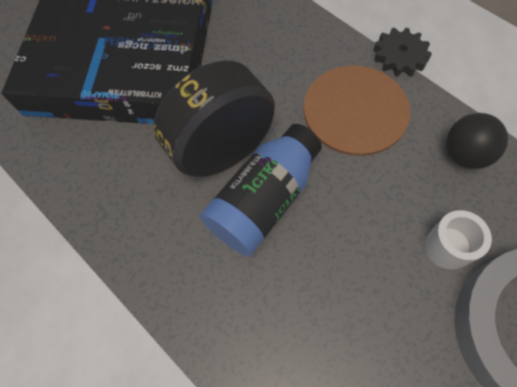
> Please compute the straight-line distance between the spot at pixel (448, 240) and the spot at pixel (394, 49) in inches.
7.1 in.
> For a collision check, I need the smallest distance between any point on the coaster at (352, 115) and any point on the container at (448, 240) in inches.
2.9 in.
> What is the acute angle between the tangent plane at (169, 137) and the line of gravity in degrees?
30°.
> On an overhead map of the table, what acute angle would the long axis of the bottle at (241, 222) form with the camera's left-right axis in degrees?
53°.
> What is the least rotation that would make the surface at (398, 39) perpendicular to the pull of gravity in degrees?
0°.
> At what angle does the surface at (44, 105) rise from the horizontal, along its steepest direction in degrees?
90°.
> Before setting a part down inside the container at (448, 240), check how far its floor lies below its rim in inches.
0.9 in.
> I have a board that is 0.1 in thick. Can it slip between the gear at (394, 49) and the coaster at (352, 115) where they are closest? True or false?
True.
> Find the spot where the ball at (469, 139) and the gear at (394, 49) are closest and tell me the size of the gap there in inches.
2.6 in.
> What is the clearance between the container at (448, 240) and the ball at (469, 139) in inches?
1.7 in.
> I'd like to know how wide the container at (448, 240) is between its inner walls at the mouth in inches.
1.0 in.
